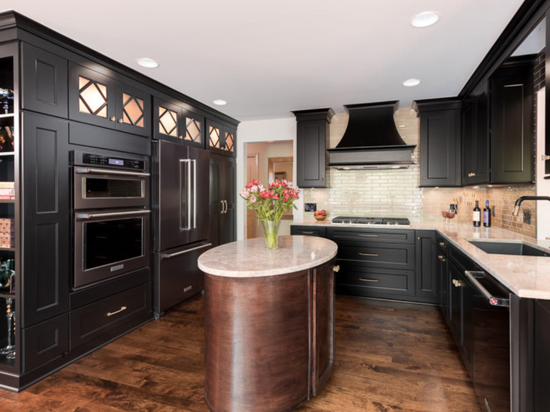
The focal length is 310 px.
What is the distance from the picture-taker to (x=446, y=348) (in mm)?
2687

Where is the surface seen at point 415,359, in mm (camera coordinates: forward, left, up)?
(2500, -1127, -1237)

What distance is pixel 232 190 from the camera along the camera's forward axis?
5181mm

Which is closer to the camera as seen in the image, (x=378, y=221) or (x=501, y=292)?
(x=501, y=292)

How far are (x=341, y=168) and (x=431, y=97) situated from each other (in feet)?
4.81

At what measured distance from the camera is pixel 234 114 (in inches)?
193

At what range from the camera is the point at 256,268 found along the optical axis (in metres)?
1.70

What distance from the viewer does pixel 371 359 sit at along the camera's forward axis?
251 cm

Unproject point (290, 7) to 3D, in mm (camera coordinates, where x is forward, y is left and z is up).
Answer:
(2071, -101, 1314)

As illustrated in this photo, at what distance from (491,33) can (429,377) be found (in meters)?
2.62

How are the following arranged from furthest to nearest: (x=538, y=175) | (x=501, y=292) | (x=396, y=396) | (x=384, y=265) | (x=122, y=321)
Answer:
(x=384, y=265), (x=122, y=321), (x=538, y=175), (x=396, y=396), (x=501, y=292)

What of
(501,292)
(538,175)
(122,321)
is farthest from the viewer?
(122,321)

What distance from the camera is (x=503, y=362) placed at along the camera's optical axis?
4.82 ft

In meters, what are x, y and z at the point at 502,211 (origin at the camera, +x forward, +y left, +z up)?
(3.26, -2.40, -0.06)

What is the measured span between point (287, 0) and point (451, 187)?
3.40m

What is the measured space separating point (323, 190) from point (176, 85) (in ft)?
8.43

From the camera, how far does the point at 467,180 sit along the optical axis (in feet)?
11.8

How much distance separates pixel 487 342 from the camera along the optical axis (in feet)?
5.51

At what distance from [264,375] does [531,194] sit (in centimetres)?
265

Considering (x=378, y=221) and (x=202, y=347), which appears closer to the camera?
(x=202, y=347)

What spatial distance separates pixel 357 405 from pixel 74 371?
2.10 metres

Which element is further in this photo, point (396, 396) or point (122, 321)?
point (122, 321)

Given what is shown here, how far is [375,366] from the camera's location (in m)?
2.41
